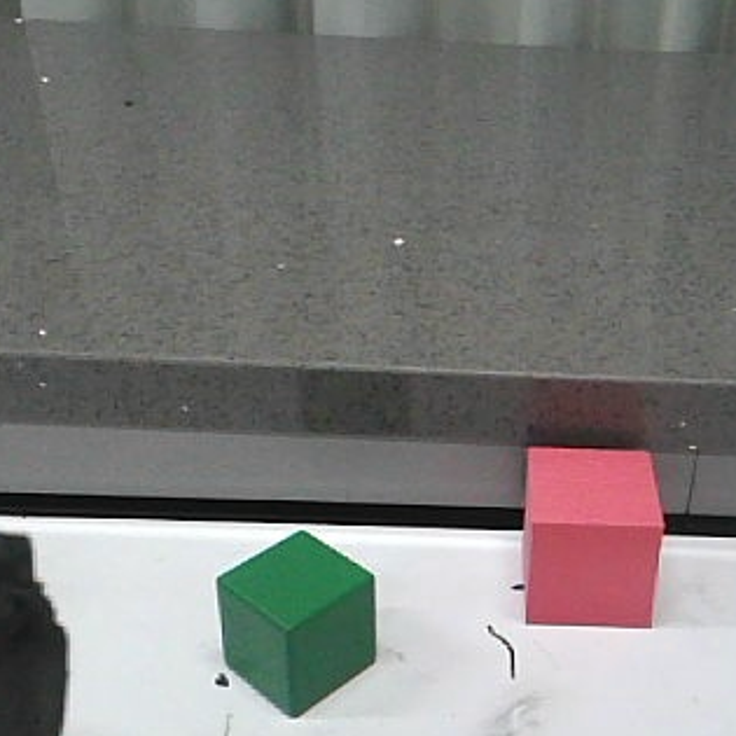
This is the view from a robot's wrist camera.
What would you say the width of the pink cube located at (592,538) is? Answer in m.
0.060 m
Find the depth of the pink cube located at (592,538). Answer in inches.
20.0 in
